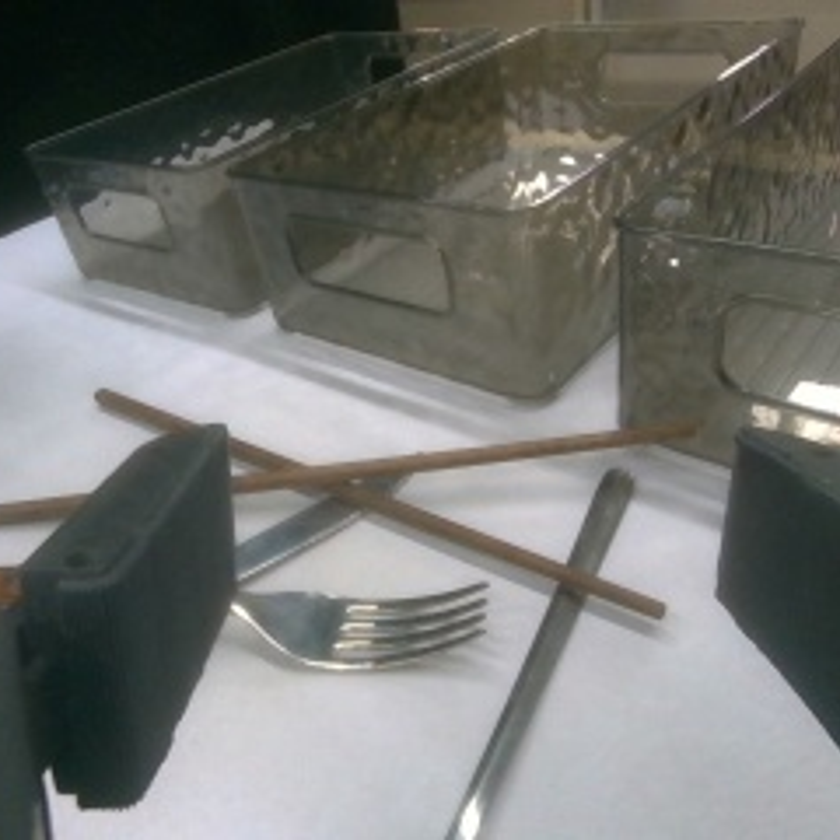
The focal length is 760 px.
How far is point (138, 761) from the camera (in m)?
0.07
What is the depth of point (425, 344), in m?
0.30
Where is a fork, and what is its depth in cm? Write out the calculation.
Position in the image: (344, 635)
Edges: (261, 633), (482, 623)
Size in pixels = sqrt((482 - 261)^2 + (633 - 623)^2) = 221 px
Actual size ≈ 6.2 cm
Depth = focal length * actual size / size in pixels = 760 * 6.2 / 221 = 21.3 cm
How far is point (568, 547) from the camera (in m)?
0.23
